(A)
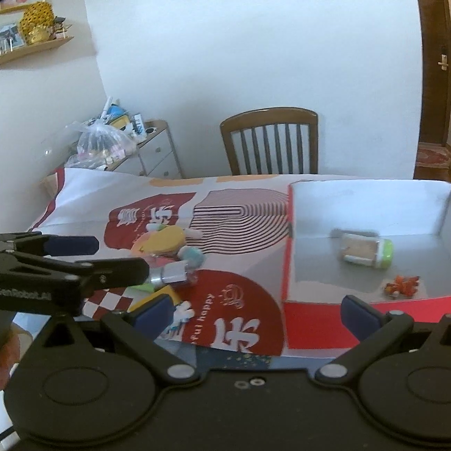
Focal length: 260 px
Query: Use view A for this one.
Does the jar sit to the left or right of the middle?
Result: right
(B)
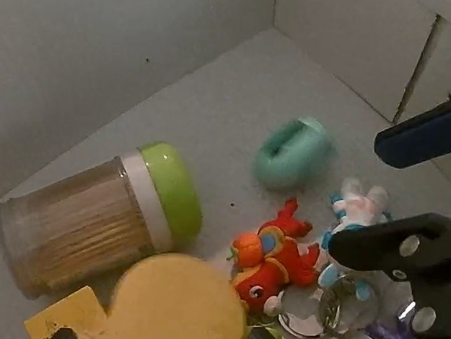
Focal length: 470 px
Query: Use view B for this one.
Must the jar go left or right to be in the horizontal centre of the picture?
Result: right
